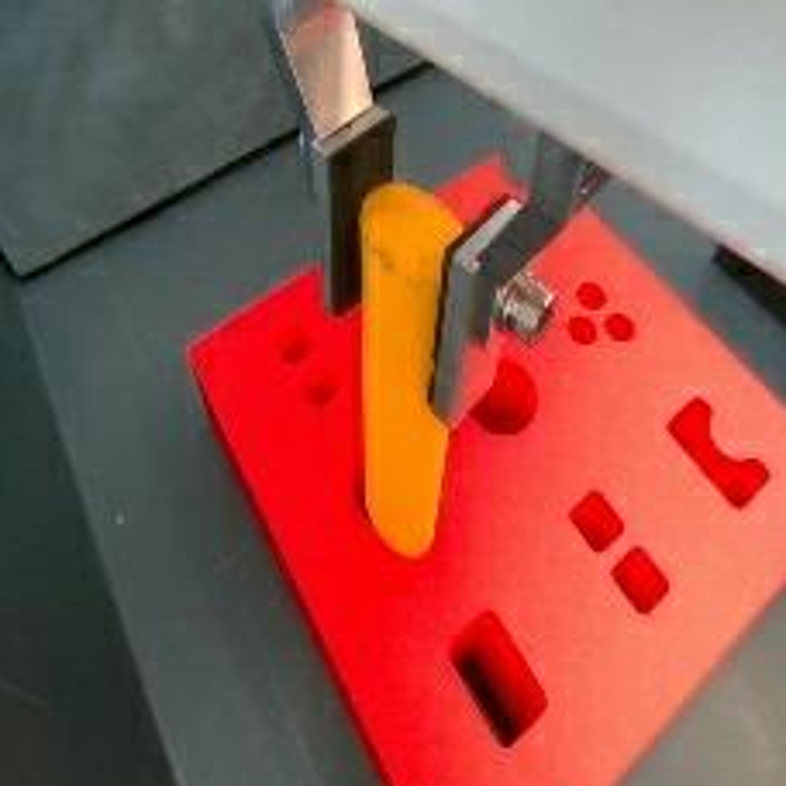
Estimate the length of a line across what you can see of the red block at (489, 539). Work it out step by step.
True size ≈ 23.3 cm
Opposite edges: (313, 626), (774, 400)
Size in the image = √((774 - 313)² + (626 - 400)²) = 513 px
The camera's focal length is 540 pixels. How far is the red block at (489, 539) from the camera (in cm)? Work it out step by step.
Depth = focal length × true size / size in the image = 540 × 23.3 / 513 = 24.5 cm
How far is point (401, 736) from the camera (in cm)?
19.9
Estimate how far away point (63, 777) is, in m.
0.186
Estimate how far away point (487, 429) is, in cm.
29.8
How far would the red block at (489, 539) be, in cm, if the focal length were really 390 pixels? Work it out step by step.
Depth = focal length × true size / size in the image = 390 × 23.3 / 513 = 17.7 cm
